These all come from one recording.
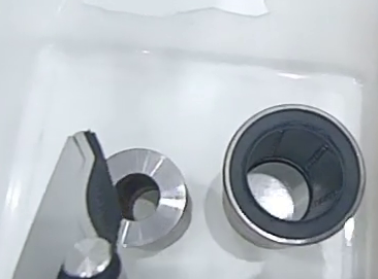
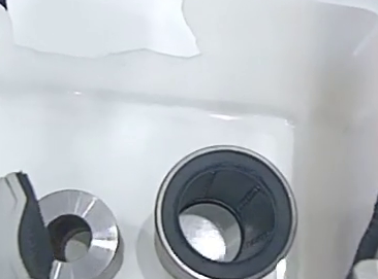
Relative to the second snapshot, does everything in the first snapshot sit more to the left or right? right
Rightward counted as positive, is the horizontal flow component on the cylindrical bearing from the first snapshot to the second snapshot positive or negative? negative
